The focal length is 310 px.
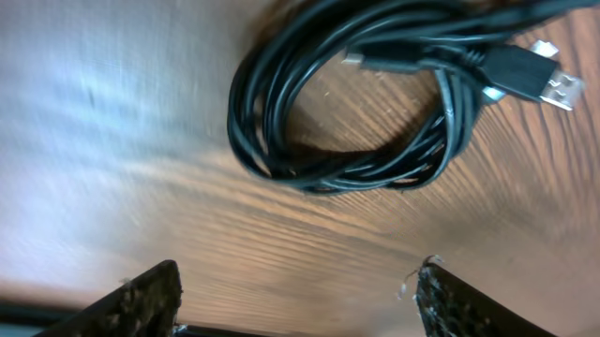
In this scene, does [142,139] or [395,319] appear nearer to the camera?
[142,139]

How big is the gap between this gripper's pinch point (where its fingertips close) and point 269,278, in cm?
17.8

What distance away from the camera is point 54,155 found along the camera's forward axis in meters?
0.14

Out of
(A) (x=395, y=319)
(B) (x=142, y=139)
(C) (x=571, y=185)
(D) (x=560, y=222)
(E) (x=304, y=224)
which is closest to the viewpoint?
(B) (x=142, y=139)

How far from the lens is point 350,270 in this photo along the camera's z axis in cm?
27.6

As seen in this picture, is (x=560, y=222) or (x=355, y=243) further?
(x=560, y=222)

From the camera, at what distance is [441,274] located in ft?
0.27

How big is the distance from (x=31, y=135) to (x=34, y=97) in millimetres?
21

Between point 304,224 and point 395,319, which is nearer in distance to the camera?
point 304,224

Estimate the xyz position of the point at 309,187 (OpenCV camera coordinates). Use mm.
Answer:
(5, 11, 180)

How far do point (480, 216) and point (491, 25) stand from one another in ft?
0.61

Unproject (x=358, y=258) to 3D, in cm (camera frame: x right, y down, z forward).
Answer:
(5.0, 7.8, 26.4)

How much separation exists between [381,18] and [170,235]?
177 millimetres

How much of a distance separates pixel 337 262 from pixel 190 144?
168 mm

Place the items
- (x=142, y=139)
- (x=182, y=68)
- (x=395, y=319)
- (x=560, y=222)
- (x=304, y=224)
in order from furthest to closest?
(x=395, y=319), (x=560, y=222), (x=304, y=224), (x=142, y=139), (x=182, y=68)

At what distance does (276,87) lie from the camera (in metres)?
0.13

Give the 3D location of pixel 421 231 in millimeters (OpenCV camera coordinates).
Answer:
(99, 52, 251)

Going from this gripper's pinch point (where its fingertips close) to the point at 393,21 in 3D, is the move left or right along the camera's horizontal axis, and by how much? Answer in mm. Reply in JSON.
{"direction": "right", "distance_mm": 34}

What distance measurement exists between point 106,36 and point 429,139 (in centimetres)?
15.7

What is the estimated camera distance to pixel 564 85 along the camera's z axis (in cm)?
11.7

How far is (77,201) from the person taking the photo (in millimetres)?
168

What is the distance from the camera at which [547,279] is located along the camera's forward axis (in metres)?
0.39

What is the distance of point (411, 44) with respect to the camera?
0.377 ft

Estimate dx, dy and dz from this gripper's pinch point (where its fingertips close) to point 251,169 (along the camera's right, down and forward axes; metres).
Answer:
(-0.024, -0.033, 0.058)

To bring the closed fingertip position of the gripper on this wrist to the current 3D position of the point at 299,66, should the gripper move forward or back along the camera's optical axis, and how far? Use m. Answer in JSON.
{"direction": "forward", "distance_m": 0.022}

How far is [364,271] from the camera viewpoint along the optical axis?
0.28m

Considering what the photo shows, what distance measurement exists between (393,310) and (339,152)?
0.28 metres
